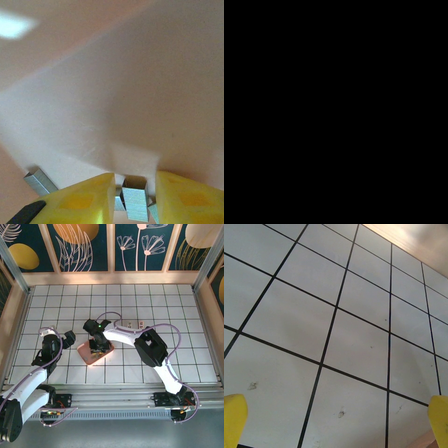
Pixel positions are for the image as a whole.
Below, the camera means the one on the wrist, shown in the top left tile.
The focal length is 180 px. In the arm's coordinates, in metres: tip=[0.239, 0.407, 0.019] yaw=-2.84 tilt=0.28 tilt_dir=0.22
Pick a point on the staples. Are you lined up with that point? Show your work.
Staples: pixel (136, 204)
Going straight down, the gripper lands at: (136, 177)
Error right in the picture: about 0.000 m
Error up in the picture: about -0.018 m
Picture right, in the arm's axes = (cos(yaw), sin(yaw)) = (cos(-2.84), sin(-2.84)) = (-0.955, -0.297)
Picture up, in the arm's axes = (-sin(yaw), cos(yaw)) = (0.297, -0.955)
Move = error right * picture right + error up * picture up = 0.000 * (-0.955, -0.297) + (-0.018) * (0.297, -0.955) = (-0.005, 0.017) m
Goal = tip + move = (0.239, 0.407) + (-0.005, 0.017) = (0.234, 0.424) m
Length of the move = sqrt((-0.005)^2 + 0.017^2) = 0.018 m
Lined up (within 0.02 m)? 0.018 < 0.02, so yes
